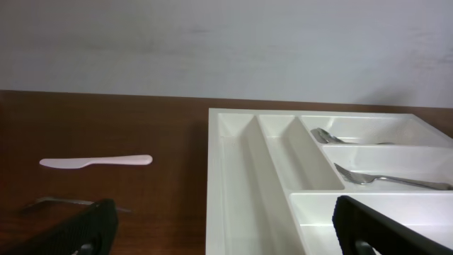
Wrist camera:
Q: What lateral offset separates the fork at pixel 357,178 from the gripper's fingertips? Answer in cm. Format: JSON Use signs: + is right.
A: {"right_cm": 21.1}
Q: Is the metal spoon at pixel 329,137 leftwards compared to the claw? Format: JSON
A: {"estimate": false}
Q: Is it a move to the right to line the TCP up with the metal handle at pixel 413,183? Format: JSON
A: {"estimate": true}
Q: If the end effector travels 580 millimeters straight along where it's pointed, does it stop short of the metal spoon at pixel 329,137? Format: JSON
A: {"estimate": false}
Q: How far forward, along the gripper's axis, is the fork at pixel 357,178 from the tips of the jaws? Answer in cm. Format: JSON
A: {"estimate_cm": 22.5}
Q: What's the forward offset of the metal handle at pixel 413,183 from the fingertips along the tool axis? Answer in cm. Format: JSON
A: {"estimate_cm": 22.2}
